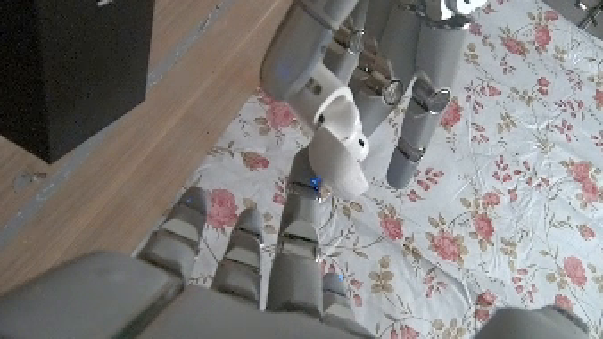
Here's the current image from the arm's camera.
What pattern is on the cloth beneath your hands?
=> It has a floral print of reddish-pink flowers and leaves on a pale background.
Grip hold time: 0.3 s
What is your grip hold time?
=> 0.3 s
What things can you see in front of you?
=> Two robot hands, a small white case, a patterned cloth, a black box-like object and a wooden surface.
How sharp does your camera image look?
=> Somewhat soft and low-resolution.
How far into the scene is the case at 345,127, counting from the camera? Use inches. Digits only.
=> 6.4
